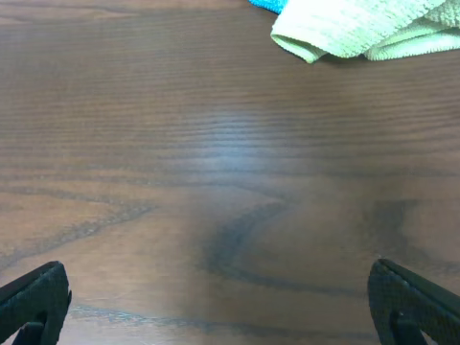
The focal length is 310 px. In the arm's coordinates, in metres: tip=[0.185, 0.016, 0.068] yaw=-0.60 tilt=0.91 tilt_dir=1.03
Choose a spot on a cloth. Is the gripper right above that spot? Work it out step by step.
Cloth: pixel (383, 29)
Spot straight below the gripper: (225, 306)
Error right in the picture ≈ 0.111 m
Error up in the picture ≈ 0.172 m
Picture right, in the arm's axes = (cos(yaw), sin(yaw)) = (cos(-0.60), sin(-0.60)) = (0.825, -0.565)
Picture up, in the arm's axes = (-sin(yaw), cos(yaw)) = (0.565, 0.825)
Move = error right × picture right + error up × picture up = 0.111 × (0.825, -0.565) + 0.172 × (0.565, 0.825) = (0.189, 0.079) m
Goal = tip + move = (0.185, 0.016) + (0.189, 0.079) = (0.374, 0.095) m
Distance to move = √(0.189² + 0.079²) = 0.205 m
Lined up (within 0.02 m)? 0.205 ≥ 0.02, so no
